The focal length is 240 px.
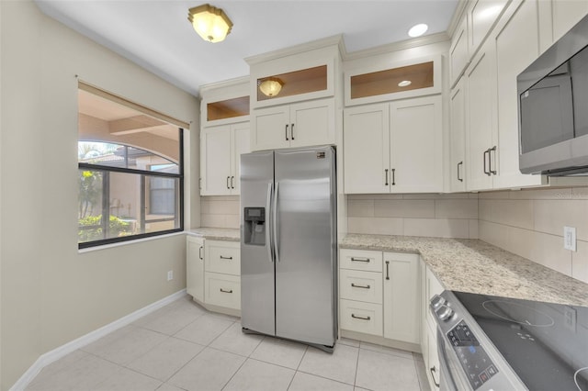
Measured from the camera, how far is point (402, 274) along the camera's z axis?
1867mm

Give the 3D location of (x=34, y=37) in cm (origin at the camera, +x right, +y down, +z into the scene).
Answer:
(-191, -117, 175)

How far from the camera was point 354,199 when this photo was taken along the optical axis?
2.58 metres

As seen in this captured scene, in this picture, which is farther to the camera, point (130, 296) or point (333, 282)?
point (130, 296)

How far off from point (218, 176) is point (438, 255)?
2.49 meters

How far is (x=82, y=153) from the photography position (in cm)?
216

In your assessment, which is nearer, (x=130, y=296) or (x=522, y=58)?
(x=522, y=58)

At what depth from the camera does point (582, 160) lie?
62 cm

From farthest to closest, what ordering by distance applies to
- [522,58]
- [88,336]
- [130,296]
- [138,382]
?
1. [130,296]
2. [88,336]
3. [138,382]
4. [522,58]

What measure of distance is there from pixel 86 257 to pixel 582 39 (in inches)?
123

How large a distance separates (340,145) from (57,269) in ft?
8.45

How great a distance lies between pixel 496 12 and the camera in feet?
4.03

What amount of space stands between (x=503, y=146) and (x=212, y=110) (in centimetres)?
297

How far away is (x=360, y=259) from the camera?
1.98m

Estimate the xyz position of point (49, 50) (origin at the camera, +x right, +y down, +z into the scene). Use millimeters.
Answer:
(-1920, -1142, 1862)

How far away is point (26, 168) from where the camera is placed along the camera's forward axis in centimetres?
167

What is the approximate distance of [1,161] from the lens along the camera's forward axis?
4.84 feet

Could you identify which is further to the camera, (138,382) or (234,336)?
(234,336)

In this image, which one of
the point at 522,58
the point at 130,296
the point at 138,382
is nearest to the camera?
the point at 522,58

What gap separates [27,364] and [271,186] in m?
2.12

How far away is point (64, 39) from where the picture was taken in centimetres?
196

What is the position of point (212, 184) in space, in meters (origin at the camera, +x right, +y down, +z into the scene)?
(-1.05, -0.14, 3.06)

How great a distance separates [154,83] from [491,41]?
3.06m
